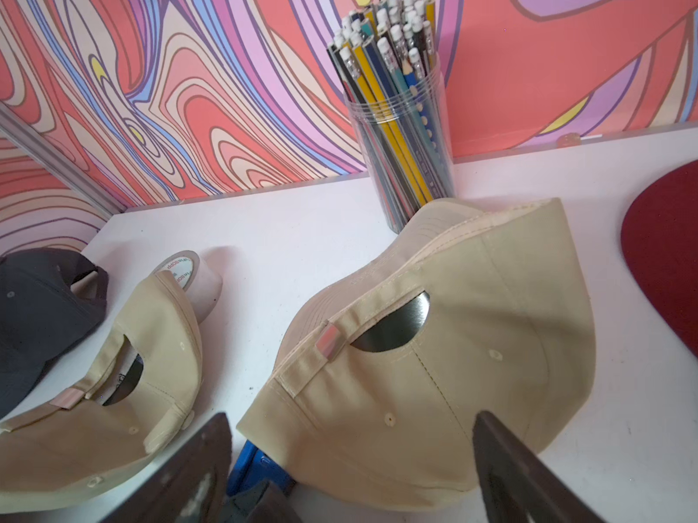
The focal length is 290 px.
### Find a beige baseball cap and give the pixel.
[426, 362]

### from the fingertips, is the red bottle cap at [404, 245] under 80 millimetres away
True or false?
There isn't a red bottle cap in this view.

